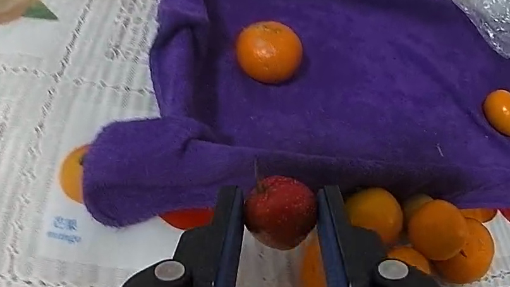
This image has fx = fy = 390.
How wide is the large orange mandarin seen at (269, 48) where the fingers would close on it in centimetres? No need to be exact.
It measures about 4 cm.
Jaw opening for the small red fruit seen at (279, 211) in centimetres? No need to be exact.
Just about 2 cm.
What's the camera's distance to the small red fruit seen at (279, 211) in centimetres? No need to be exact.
Roughly 11 cm.
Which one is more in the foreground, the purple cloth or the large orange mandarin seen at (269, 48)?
The large orange mandarin, it seems.
